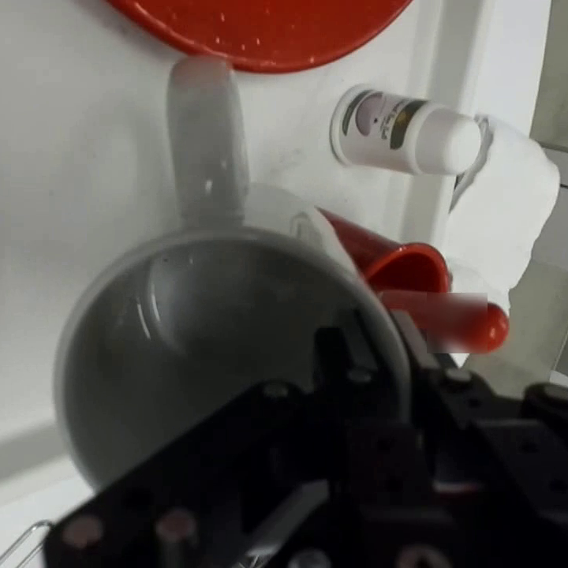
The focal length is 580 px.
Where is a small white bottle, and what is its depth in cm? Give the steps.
Location: (398, 132)
Edge pixels: (333, 119), (477, 154)
Span in pixels = √((477 - 333)² + (154 - 119)²) = 148 px
Actual span ≈ 7.8 cm
Depth = focal length × actual span / span in pixels = 580 × 7.8 / 148 = 30.6 cm
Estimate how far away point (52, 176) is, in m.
0.229
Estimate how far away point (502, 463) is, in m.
0.095
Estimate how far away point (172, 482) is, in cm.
9.5
